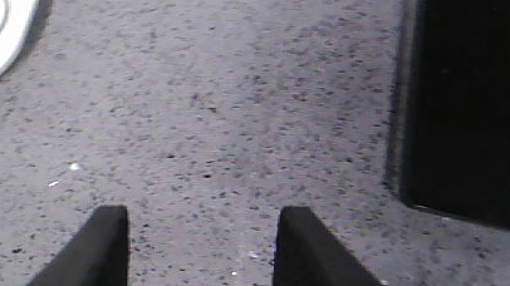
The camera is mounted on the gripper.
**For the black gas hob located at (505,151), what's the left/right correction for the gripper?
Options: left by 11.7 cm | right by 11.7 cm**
right by 11.7 cm

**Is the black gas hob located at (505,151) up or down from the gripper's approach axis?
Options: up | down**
down

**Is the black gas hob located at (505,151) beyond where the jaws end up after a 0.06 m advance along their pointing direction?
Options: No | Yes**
Yes

